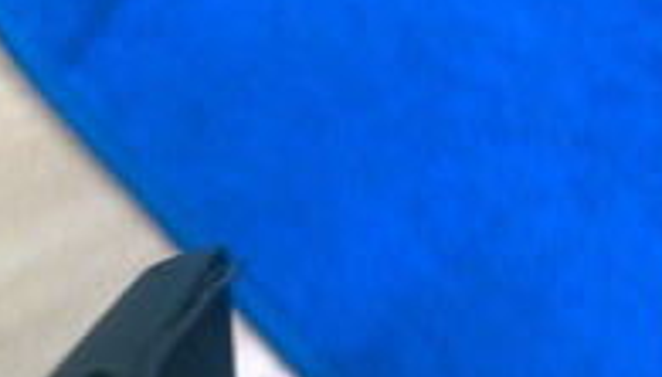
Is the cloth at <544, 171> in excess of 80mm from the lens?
yes

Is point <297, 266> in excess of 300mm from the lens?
no

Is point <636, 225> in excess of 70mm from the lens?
yes

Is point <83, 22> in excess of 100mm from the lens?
yes

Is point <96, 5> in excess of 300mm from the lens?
no

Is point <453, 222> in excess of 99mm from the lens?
yes

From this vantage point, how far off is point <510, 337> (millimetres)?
148mm

